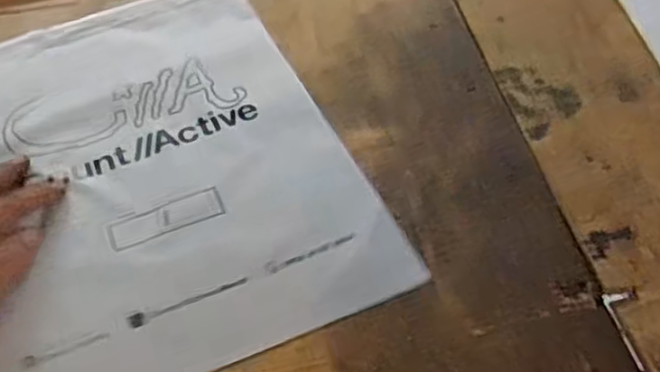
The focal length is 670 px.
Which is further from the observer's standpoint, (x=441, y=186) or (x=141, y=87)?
(x=141, y=87)

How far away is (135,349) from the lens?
1.247 feet

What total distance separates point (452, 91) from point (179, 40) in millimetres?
226

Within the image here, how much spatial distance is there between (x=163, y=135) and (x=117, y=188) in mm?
55

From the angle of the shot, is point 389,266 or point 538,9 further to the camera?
point 538,9

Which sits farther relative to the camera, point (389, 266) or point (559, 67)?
point (559, 67)

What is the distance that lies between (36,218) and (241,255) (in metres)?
0.14

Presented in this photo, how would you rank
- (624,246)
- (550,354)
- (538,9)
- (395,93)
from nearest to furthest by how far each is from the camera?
(550,354), (624,246), (395,93), (538,9)

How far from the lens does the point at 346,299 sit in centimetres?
39.9

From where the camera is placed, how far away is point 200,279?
1.341ft

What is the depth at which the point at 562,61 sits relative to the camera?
1.699 ft

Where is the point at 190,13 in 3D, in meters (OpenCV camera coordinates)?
(-0.121, -0.150, 0.568)

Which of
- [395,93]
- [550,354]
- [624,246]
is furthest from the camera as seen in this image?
[395,93]

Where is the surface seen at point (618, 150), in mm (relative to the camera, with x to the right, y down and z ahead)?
(192, -24, 464)

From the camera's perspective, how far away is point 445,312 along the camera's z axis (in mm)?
394

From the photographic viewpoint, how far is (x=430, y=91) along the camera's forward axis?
1.652ft

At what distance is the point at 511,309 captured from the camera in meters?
0.39

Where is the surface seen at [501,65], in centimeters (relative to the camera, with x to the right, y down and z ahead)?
(13.0, -9.2, 52.4)

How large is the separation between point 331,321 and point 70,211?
0.627 feet

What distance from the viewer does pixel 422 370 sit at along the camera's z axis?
0.37 meters

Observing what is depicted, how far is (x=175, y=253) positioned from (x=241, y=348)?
0.261ft

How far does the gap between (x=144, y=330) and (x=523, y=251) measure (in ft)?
0.76

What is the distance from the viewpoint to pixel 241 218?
1.428ft
